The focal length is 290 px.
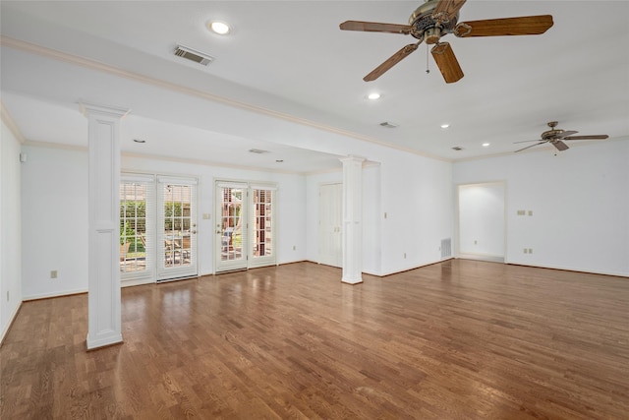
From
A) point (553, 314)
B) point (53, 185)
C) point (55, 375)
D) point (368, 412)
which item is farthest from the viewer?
point (53, 185)

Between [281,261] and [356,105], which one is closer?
[356,105]

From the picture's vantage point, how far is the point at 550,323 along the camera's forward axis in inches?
139

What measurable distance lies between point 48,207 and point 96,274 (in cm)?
288

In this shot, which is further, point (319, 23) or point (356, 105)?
point (356, 105)

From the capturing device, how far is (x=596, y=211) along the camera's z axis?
20.0 feet

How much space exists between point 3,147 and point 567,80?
641 centimetres

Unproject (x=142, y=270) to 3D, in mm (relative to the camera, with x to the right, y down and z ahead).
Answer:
(-3352, 1184, 5633)

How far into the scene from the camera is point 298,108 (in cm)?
399

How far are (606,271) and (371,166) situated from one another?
5.30 m

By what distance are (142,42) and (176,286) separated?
170 inches

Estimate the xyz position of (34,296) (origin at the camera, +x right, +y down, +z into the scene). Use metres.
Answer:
(-4.40, 1.36, 4.56)

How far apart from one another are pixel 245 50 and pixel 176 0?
704 millimetres

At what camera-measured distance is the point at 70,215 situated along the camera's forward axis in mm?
4879

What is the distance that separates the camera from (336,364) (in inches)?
104

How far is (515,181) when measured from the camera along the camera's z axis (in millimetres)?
7164

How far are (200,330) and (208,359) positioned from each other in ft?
2.48

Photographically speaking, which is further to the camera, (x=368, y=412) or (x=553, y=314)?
(x=553, y=314)

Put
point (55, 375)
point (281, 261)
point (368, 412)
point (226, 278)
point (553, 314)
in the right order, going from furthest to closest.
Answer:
point (281, 261)
point (226, 278)
point (553, 314)
point (55, 375)
point (368, 412)

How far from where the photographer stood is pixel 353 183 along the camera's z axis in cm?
549

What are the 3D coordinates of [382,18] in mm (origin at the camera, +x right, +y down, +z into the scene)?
(532, -1493, 2258)

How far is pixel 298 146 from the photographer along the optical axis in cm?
435

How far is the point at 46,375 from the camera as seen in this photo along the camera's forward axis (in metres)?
2.50
